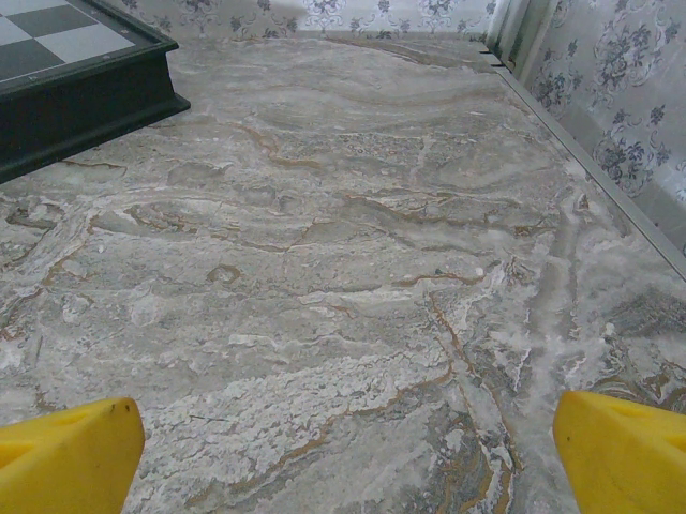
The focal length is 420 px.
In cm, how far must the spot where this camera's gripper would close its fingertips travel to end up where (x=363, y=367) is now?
7.8

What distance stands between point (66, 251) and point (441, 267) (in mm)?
180

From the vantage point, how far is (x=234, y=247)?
20.6 cm

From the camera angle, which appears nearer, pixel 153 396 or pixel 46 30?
pixel 153 396

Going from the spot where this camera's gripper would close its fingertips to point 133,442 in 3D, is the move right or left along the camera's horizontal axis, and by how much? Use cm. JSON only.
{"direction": "left", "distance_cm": 4.8}

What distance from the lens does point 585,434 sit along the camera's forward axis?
84 millimetres

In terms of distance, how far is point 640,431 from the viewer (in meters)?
0.071

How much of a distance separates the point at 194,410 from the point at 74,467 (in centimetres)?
8.2

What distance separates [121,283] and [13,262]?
5.2cm

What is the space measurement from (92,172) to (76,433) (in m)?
0.200

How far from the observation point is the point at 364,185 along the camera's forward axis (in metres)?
0.245

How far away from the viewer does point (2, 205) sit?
0.211 m

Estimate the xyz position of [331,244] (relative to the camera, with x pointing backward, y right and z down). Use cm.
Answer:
(-21.3, -0.6, -0.7)

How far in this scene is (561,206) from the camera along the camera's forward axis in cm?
24.9

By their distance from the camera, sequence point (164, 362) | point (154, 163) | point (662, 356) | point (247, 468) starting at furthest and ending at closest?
point (154, 163) → point (662, 356) → point (164, 362) → point (247, 468)

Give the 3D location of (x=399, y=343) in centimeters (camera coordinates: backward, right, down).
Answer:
(-17.9, 2.3, 3.7)

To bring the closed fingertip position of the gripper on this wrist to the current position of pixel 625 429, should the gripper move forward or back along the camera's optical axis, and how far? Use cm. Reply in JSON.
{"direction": "back", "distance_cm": 2.1}

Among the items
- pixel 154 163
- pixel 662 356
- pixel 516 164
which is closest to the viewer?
pixel 662 356

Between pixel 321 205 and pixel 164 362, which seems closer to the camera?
pixel 164 362

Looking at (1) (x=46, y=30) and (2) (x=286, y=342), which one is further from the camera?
(1) (x=46, y=30)

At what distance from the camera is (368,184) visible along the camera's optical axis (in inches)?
9.70

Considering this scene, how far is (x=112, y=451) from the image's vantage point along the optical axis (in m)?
0.084

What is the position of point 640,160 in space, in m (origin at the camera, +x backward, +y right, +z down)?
(-0.332, 0.237, -0.078)

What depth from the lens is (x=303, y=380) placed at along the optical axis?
6.46 inches

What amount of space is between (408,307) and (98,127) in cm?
20.9

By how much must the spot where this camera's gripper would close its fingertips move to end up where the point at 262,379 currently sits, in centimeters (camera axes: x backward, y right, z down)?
(-7.0, -3.3, 1.2)

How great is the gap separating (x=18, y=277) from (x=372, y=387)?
0.162m
